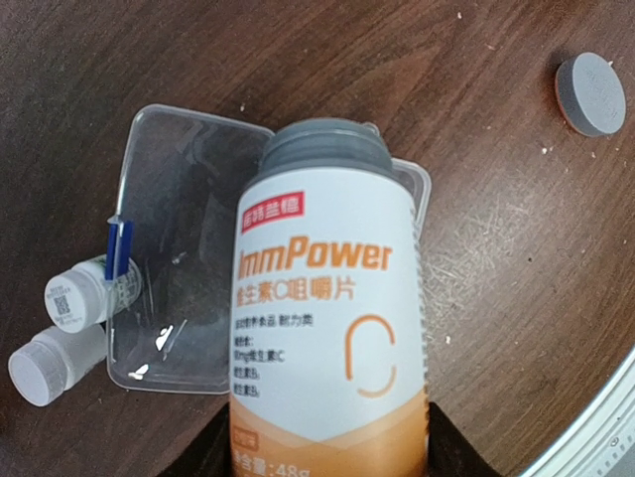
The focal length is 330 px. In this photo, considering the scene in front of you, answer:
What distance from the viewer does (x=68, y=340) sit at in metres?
0.131

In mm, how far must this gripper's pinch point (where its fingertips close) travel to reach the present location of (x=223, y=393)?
101

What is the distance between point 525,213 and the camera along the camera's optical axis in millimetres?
163

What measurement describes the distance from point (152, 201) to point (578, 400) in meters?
0.317

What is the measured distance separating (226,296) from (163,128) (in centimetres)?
9.2

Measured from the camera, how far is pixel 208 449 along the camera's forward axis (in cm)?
6.7

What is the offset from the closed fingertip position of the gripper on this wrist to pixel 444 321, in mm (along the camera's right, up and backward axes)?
(63, 14, -77)

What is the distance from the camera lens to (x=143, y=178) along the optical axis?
0.499 feet

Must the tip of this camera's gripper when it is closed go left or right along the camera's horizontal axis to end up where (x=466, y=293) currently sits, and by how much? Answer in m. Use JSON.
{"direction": "right", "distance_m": 0.075}

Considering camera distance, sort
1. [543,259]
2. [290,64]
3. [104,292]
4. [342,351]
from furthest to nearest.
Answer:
[543,259] > [290,64] > [104,292] > [342,351]

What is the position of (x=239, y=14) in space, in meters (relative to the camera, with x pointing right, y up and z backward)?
(-0.045, 0.122, -0.142)

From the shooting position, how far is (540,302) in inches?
6.77

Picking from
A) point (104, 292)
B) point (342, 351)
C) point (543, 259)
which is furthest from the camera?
point (543, 259)

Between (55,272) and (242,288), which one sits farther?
(55,272)

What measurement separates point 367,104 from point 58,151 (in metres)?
0.177

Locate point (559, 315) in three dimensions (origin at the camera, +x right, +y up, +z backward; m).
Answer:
(0.148, -0.042, -0.174)

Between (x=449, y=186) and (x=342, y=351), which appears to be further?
(x=449, y=186)

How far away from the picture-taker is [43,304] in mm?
159

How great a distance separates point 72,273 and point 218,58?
4.84 inches

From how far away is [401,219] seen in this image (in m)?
0.078

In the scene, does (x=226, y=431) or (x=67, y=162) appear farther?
(x=67, y=162)

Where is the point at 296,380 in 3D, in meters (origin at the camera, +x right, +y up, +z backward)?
(-0.006, -0.025, -0.061)

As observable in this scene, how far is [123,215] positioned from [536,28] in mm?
264

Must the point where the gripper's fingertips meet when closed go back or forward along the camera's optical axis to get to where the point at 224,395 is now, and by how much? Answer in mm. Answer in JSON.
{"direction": "forward", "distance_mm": 79}

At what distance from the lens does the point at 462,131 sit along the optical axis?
156 mm

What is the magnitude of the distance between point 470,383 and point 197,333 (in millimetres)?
159

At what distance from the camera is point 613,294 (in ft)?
0.574
